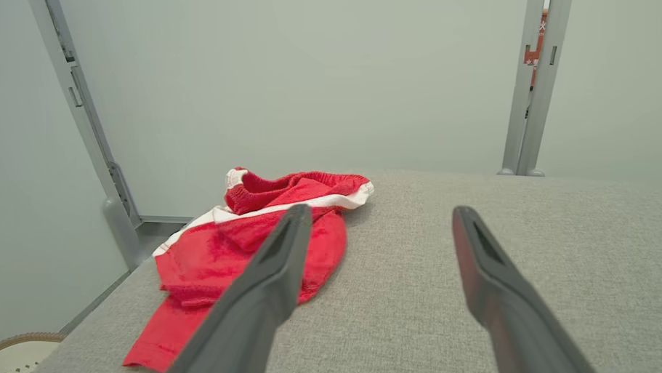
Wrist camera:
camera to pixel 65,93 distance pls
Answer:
Maybe 66.0 centimeters.
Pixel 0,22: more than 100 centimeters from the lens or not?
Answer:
No.
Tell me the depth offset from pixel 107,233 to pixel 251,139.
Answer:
About 11.8 centimeters further away.
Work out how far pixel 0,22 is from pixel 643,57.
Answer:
~108.1 centimeters
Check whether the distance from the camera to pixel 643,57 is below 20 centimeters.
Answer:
No.
